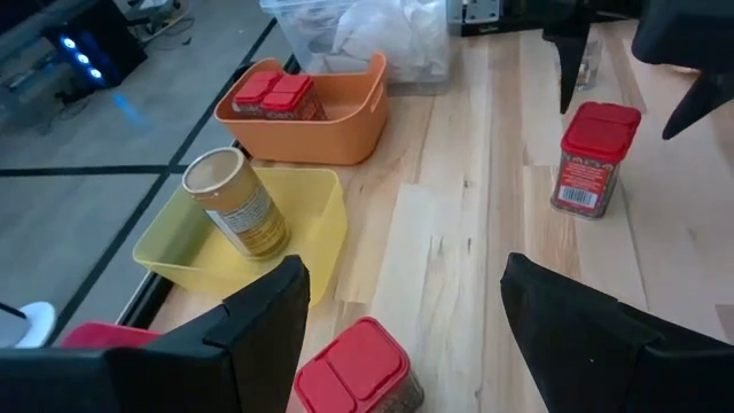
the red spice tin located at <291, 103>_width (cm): 6.4
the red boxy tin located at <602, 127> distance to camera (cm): 30.3
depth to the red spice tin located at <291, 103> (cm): 43.5
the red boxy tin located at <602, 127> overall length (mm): 100
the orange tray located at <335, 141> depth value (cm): 43.3
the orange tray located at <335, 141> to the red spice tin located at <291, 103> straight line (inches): 2.7
